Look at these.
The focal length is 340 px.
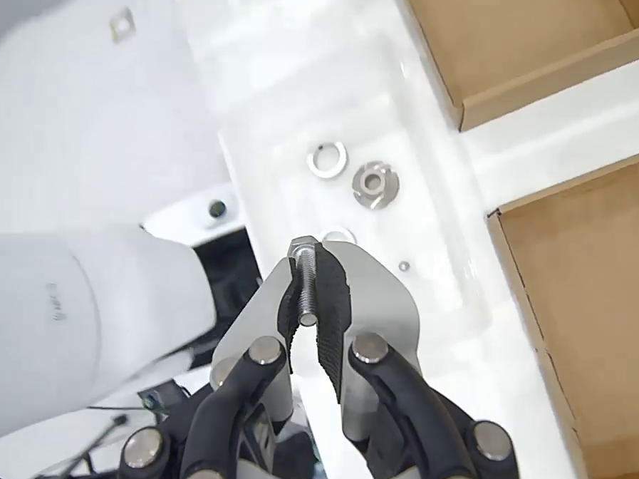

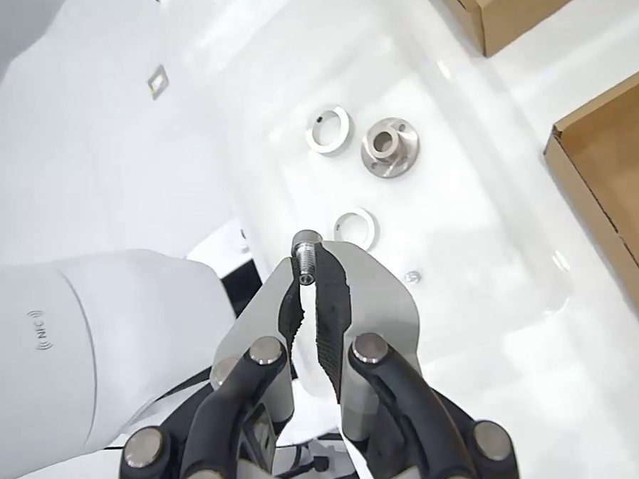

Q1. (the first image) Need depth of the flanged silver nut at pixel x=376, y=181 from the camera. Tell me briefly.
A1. 0.398 m, roughly.

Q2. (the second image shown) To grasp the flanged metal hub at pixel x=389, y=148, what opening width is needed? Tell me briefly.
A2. Probably around 0.058 m.

